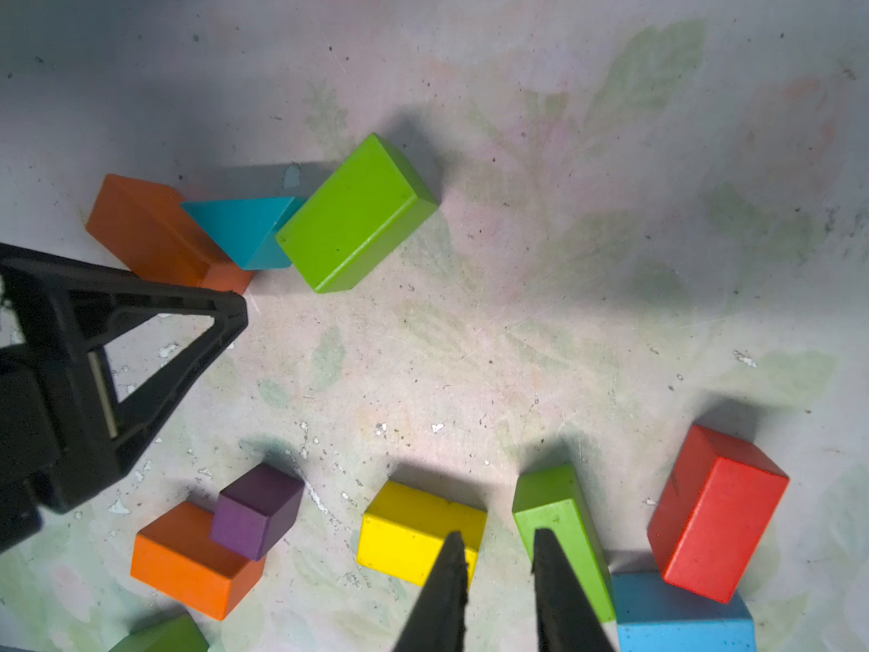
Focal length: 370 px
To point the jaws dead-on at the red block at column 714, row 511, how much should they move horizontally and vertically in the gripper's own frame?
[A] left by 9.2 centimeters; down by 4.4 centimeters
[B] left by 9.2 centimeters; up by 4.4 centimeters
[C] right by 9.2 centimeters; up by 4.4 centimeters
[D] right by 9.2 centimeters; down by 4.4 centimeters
D
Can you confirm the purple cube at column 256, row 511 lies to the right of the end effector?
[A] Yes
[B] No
B
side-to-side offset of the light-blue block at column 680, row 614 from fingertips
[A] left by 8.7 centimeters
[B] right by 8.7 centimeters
B
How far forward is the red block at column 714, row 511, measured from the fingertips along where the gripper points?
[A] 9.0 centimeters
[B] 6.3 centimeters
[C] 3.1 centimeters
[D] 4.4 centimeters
D
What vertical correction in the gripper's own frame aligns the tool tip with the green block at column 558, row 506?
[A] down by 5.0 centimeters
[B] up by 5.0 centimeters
A
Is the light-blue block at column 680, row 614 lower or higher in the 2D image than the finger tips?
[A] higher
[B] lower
B
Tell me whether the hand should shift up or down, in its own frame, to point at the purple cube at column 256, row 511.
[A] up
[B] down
B
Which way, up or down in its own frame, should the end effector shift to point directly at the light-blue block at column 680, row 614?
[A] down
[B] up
A
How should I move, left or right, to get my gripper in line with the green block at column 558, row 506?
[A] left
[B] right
B
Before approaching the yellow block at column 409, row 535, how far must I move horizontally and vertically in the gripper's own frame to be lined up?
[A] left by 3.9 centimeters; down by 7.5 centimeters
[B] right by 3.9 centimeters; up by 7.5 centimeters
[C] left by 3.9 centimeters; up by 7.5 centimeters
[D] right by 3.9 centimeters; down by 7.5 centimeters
A
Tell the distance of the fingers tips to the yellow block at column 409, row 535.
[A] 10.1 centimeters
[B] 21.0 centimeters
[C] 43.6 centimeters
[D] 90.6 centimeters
A
